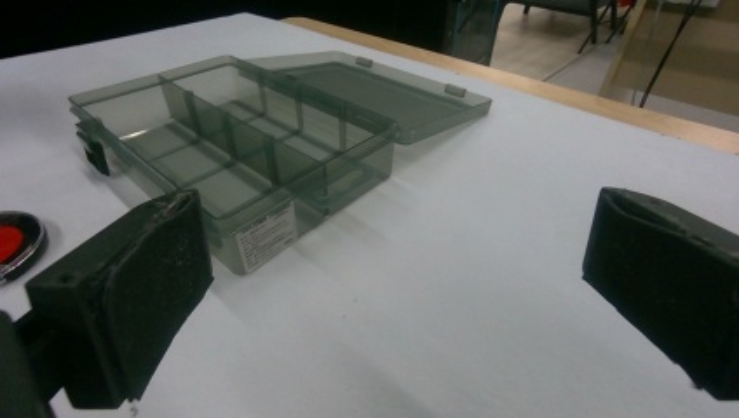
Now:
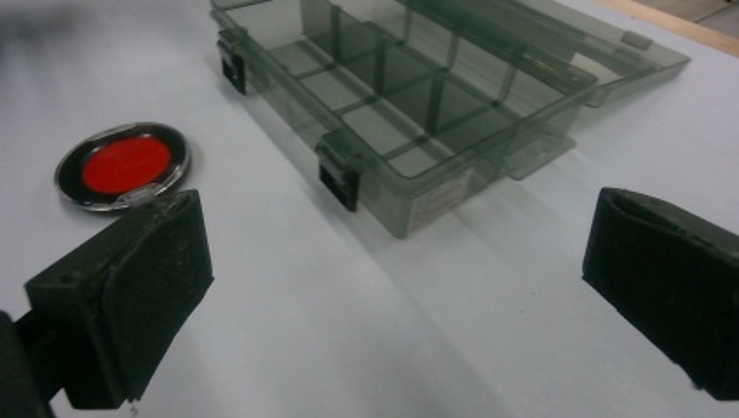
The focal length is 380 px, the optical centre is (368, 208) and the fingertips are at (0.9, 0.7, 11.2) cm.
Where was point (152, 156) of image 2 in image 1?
[3, 240]
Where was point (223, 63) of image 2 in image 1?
[85, 151]
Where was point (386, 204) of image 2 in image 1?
[226, 249]
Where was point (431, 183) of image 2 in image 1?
[250, 221]
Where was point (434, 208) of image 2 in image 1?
[267, 243]
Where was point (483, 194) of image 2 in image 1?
[320, 227]
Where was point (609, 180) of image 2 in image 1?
[429, 201]
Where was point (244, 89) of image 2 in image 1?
[108, 171]
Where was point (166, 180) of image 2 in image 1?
[15, 260]
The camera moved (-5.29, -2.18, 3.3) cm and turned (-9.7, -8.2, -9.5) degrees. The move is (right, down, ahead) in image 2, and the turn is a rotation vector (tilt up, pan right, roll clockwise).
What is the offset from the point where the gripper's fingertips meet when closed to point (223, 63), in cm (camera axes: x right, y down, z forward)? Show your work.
In image 1: (85, 151)
Lens distortion: small
With the camera's turn undone = (85, 151) rotated by (9.7, 8.2, 9.5) degrees = (168, 51)
Shift in x = 168 − 223 = -55 px
Pixels from centre = 168 − 368 = -200 px
Depth = (focal length × move right − pixels from centre × move ahead) ÷ shift = (380 × (-5.29) − (-200) × 3.3) ÷ (-55) = (-2010.2 − (-660)) ÷ (-55) = -1350.2 ÷ (-55) = 24.5 cm
Right of the camera = (x − centre x) × depth ÷ focal length = (223 − 368) × 24.5 ÷ 380 = -9.3 cm
Down from the camera = (y − centre y) × depth ÷ focal length = (63 − 208) × 24.5 ÷ 380 = -9.3 cm
Offset = (right, down, depth) − fingertips = (-9.3, -9.3, 24.5) − (0.9, 0.7, 11.2) = (-10.2, -10.0, 13.3) cm
If I closed now, would that point be between the fingertips? no
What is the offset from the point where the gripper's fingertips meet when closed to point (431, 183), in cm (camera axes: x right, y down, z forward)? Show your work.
In image 1: (250, 221)
Lens distortion: small
With the camera's turn undone = (250, 221) rotated by (9.7, 8.2, 9.5) degrees = (311, 142)
Shift in x = 311 − 431 = -120 px
Pixels from centre = 311 − 368 = -57 px
Depth = (focal length × move right − pixels from centre × move ahead) ÷ shift = (380 × (-5.29) − (-57) × 3.3) ÷ (-120) = (-2010.2 − (-188.1)) ÷ (-120) = -1822.1 ÷ (-120) = 15.2 cm
Right of the camera = (x − centre x) × depth ÷ focal length = (431 − 368) × 15.2 ÷ 380 = 2.5 cm
Down from the camera = (y − centre y) × depth ÷ focal length = (183 − 208) × 15.2 ÷ 380 = -1.0 cm
Offset = (right, down, depth) − fingertips = (2.5, -1.0, 15.2) − (0.9, 0.7, 11.2) = (1.6, -1.7, 4.0) cm
If I closed now, would that point be between the fingertips? no
